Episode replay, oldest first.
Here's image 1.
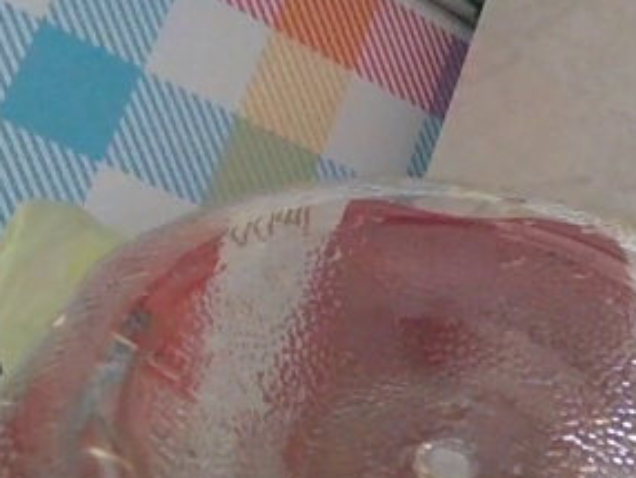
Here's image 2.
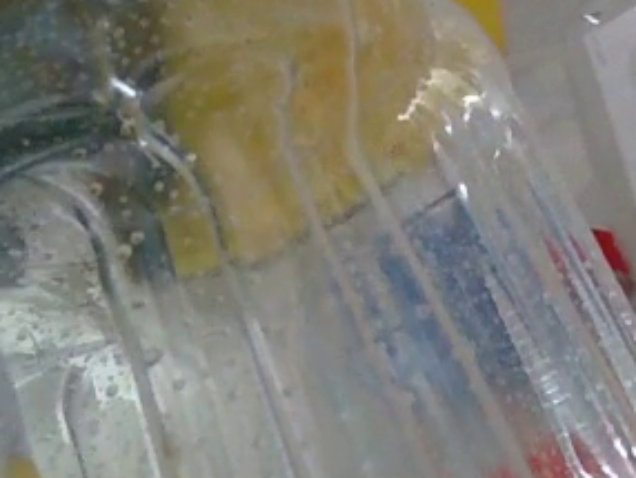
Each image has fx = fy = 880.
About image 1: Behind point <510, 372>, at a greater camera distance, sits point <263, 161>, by 27.6in.
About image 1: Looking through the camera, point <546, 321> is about 3.1in away.
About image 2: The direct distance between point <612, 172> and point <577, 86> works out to 1.8in.
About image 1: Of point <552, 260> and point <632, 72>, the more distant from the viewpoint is point <632, 72>.
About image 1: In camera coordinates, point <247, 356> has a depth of 3.0in.
